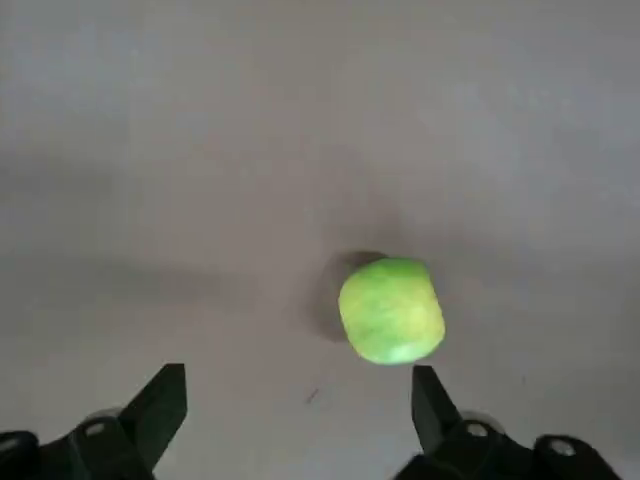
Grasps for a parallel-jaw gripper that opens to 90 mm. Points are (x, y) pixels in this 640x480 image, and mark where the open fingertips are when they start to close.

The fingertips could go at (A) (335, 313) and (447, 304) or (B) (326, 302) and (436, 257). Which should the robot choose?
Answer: A

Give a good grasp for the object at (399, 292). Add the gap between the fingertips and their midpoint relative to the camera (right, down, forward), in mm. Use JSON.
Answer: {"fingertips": [[331, 320], [448, 296]], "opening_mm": 90, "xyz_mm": [52, 47, 292]}

